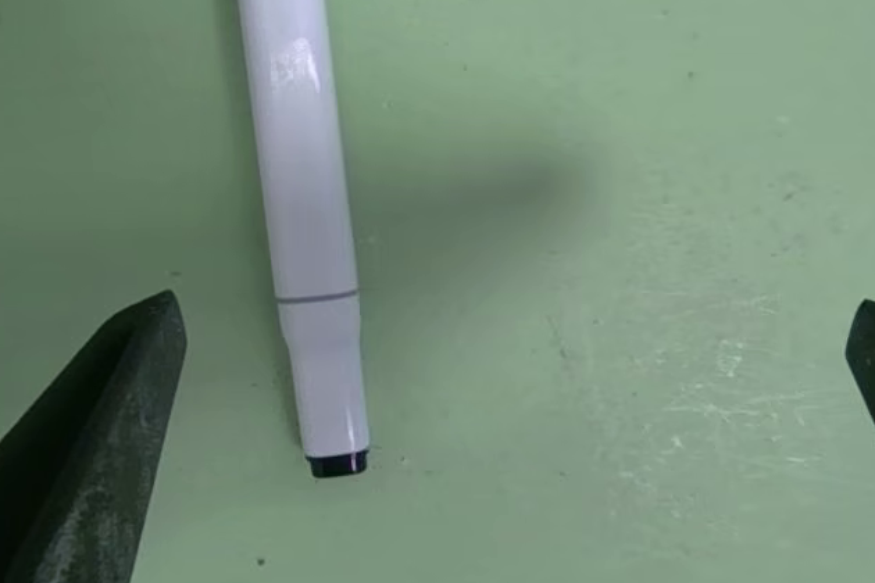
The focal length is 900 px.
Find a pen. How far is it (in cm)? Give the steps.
Location: (295, 156)
Endpoints: (258, 165), (342, 155)
Apparent span = sqrt((342 - 258)^2 + (165 - 155)^2) = 85 px
Physical span ≈ 1.6 cm
Distance from the camera = focal length * physical span / apparent span = 900 * 1.6 / 85 = 16.9 cm
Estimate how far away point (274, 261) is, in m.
0.171
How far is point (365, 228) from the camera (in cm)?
18.3
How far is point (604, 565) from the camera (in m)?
0.203
